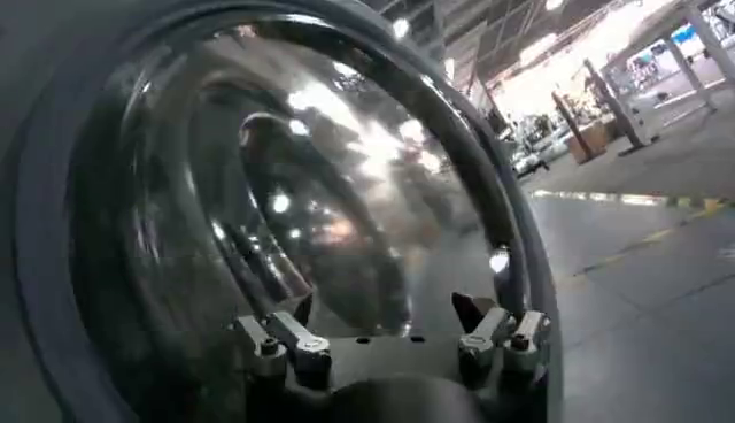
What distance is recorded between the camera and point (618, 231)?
5.663ft

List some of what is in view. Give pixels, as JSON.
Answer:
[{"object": "dryer door", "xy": [300, 195]}]
